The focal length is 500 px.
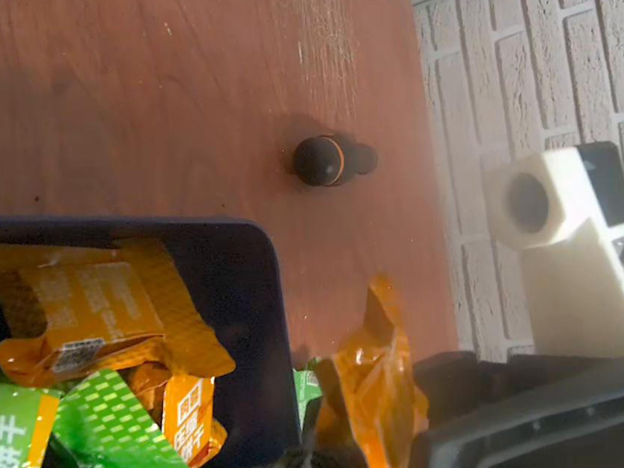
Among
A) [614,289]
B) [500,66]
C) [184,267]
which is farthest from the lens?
[500,66]

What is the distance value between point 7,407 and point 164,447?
0.174 feet

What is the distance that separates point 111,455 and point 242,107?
7.95 inches

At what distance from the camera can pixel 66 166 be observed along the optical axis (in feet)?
0.702

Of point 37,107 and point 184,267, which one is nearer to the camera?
point 37,107

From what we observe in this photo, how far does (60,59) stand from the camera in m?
0.219

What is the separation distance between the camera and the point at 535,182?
168 millimetres

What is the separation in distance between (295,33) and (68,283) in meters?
0.274

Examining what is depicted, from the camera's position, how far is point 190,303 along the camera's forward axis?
22.5 cm

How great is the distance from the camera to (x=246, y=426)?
237 mm

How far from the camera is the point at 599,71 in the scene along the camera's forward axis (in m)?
0.638

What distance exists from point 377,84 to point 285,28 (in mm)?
183

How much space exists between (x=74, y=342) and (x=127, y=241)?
0.157 ft

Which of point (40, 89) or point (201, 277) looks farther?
point (201, 277)

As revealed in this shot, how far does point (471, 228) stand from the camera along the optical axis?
72.1 centimetres

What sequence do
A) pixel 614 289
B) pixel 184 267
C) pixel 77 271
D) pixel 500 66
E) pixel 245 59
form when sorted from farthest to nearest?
pixel 500 66 → pixel 245 59 → pixel 184 267 → pixel 77 271 → pixel 614 289

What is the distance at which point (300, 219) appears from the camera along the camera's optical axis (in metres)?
0.355

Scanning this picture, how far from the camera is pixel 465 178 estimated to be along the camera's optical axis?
725mm

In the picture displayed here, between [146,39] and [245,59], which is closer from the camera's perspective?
[146,39]

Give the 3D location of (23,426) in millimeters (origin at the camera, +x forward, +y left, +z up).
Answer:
(159, 83, -52)

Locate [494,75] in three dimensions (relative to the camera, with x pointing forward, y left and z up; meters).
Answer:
(0.706, -0.273, 0.220)

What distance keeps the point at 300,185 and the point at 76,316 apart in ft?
0.678

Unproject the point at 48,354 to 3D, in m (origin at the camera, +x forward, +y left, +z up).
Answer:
(0.163, 0.078, -0.034)
